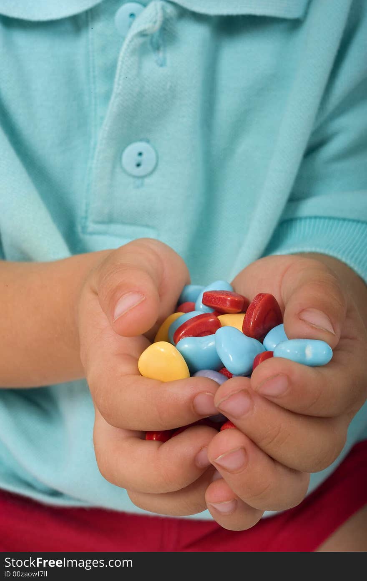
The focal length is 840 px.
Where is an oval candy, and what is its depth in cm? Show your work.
Position in the image: (305, 351)
Endpoints: (275, 348), (332, 354)
Size in the image = sqrt((332 - 275)^2 + (354 - 348)^2) = 57 px
Actual size ≈ 1.5 cm
Distance = focal length * actual size / size in the image = 840 * 1.5 / 57 = 22.1 cm
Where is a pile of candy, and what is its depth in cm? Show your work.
Position in the image: (221, 342)
Endpoints: (137, 362), (324, 342)
Size in the image = sqrt((324 - 137)^2 + (362 - 342)^2) = 188 px
Actual size ≈ 5.2 cm
Distance = focal length * actual size / size in the image = 840 * 5.2 / 188 = 23.2 cm
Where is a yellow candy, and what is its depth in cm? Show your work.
Position in the image: (162, 362)
Endpoints: (140, 356), (188, 370)
Size in the image = sqrt((188 - 140)^2 + (370 - 356)^2) = 50 px
Actual size ≈ 1.3 cm
Distance = focal length * actual size / size in the image = 840 * 1.3 / 50 = 21.8 cm
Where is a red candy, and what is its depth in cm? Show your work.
Position in the image: (261, 316)
Endpoints: (251, 336), (272, 295)
Size in the image = sqrt((272 - 251)^2 + (336 - 295)^2) = 46 px
Actual size ≈ 1.3 cm
Distance = focal length * actual size / size in the image = 840 * 1.3 / 46 = 23.7 cm
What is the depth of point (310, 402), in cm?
20.5
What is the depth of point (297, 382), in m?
0.200
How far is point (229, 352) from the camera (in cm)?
22.0
